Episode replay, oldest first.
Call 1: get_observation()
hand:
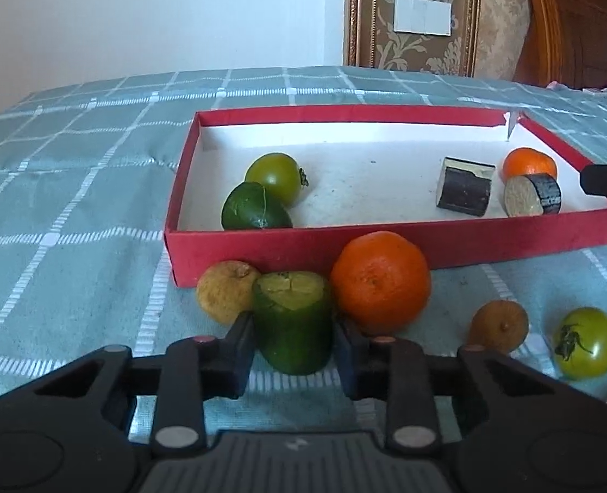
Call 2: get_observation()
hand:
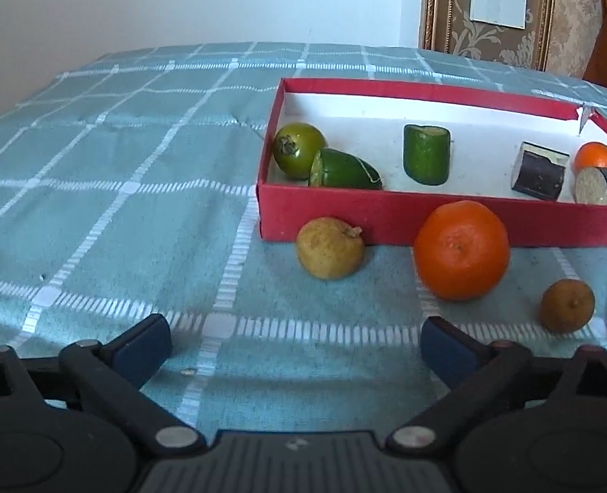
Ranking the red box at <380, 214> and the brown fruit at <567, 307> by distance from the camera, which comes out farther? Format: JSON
{"result": "red box"}
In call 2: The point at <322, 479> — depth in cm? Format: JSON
{"result_cm": 5.3}
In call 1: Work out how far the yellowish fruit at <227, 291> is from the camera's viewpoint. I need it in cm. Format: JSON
{"result_cm": 16.4}
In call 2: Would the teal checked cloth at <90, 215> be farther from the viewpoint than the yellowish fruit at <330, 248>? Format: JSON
{"result": true}
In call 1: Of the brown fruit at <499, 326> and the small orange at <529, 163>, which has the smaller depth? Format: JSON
{"result": "brown fruit"}
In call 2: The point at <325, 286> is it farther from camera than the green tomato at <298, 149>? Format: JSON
{"result": false}
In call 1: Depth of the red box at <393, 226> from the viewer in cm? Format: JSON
{"result_cm": 18.4}
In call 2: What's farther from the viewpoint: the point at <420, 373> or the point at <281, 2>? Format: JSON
{"result": "point at <281, 2>"}
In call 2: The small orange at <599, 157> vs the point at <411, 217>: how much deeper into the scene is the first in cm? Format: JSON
{"result_cm": 5.4}
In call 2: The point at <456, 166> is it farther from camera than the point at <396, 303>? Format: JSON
{"result": true}
